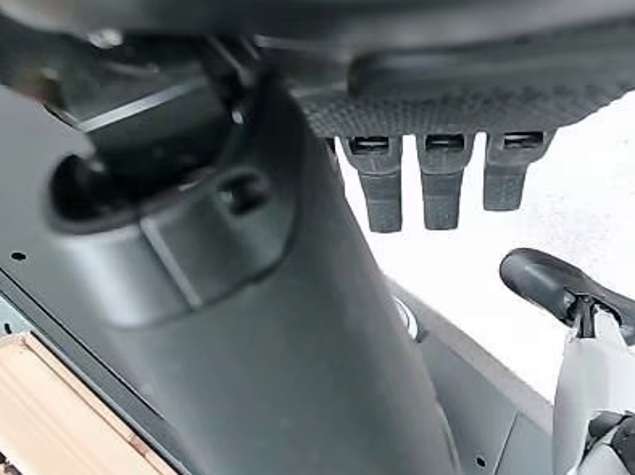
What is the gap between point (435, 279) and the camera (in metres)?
0.688

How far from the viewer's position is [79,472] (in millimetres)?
378

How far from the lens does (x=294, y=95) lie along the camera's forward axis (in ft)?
0.249

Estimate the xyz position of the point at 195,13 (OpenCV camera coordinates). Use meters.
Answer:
(-0.012, -0.023, 0.054)

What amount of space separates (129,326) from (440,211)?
0.142m

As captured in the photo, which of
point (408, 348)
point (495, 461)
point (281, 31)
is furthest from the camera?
point (495, 461)

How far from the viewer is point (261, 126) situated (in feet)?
0.209

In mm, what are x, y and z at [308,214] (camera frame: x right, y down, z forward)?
(-1, -3, 68)

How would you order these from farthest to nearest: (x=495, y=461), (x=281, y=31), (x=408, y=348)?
(x=495, y=461) → (x=408, y=348) → (x=281, y=31)

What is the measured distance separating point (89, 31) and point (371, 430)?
65 mm

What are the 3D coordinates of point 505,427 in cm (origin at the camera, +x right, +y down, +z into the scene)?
(23.5, 23.9, 57.0)

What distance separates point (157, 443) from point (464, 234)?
1.479ft

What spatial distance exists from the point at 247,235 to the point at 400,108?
0.037 metres

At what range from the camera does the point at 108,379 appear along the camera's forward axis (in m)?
0.443

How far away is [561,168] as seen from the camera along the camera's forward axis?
580 mm

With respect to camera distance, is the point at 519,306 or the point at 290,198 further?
the point at 519,306

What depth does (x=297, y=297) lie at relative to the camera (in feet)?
0.219

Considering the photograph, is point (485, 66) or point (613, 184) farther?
point (613, 184)

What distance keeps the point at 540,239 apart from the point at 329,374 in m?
0.609

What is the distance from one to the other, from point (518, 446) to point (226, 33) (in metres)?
0.618

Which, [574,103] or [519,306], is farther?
[519,306]

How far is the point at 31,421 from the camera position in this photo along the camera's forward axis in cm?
40.0

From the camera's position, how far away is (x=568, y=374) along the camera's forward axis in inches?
16.03
